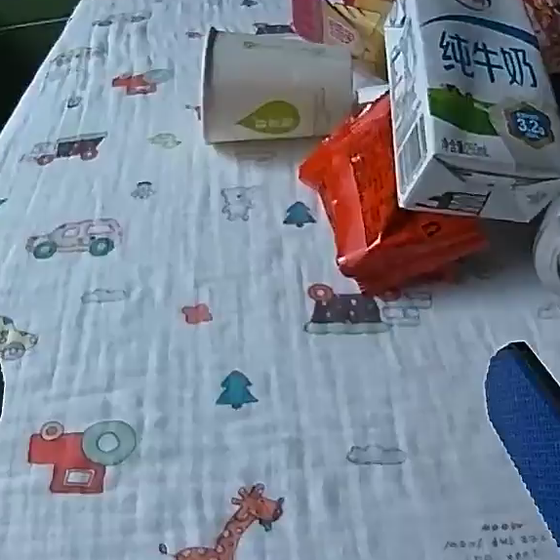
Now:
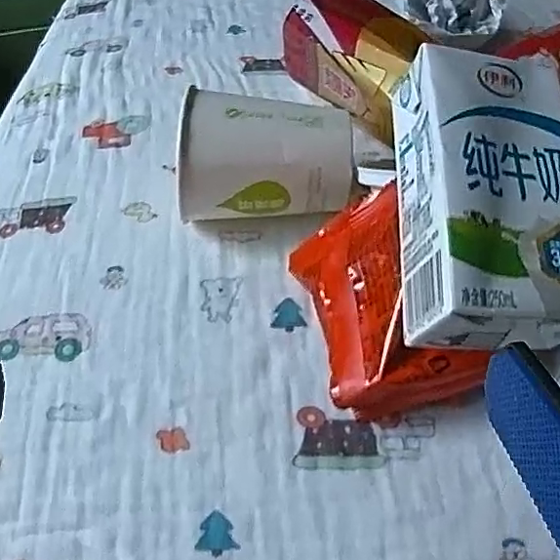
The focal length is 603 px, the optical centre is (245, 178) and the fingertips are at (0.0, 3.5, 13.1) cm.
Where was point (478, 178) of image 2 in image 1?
[453, 63]
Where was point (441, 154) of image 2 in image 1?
[421, 45]
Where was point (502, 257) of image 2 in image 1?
[475, 120]
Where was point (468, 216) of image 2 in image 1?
[445, 87]
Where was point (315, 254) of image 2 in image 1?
[321, 160]
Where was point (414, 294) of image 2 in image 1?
[404, 159]
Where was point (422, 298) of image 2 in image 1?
[410, 157]
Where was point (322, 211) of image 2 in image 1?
[327, 131]
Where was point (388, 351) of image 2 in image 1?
[385, 217]
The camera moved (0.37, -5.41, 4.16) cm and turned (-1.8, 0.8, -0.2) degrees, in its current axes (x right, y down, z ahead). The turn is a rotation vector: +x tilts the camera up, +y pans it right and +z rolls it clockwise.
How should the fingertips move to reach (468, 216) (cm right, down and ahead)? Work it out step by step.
In image 1: (445, 87)
Lens distortion: large, but it mostly cancels out here
Without the rotation = (445, 87) rotated by (1.8, -0.8, 0.2) degrees = (437, 69)
Shift in y = 69 - 216 = -147 px
Pixels from centre = 69 - 178 = -109 px
Depth = (focal length * move down - pixels from centre * move ahead) / shift = (603 * (-5.41) - (-109) * 4.16) / (-147) = (-3262.23 - (-453.44)) / (-147) = -2808.79 / (-147) = 19.1 cm
Right of the camera ≈ 7.4 cm
Down from the camera ≈ 1.2 cm
From the fingertips = (right, down, depth) - fingertips = (7.4, 1.2, 19.1) - (0.0, 3.5, 13.1) = (7.4, -2.3, 6.0) cm
Between the fingers? no
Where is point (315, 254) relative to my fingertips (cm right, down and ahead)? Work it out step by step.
In image 1: (321, 160)
Lens distortion: small
Without the rotation = (321, 160) rotated by (1.8, -0.8, 0.2) degrees = (313, 141)
Shift in y = 141 - 254 = -113 px
Pixels from centre = 141 - 178 = -37 px
Depth = (focal length * move down - pixels from centre * move ahead) / shift = (603 * (-5.41) - (-37) * 4.16) / (-113) = (-3262.23 - (-153.92)) / (-113) = -3108.31 / (-113) = 27.5 cm
Right of the camera = (x - centre x) * depth / focal length = (315 - 245) * 27.5 / 603 = 3.2 cm
Down from the camera = (y - centre y) * depth / focal length = (254 - 178) * 27.5 / 603 = 3.5 cm
From the fingertips = (right, down, depth) - fingertips = (3.2, 3.5, 27.5) - (0.0, 3.5, 13.1) = (3.2, 0.0, 14.4) cm
Between the fingers? no
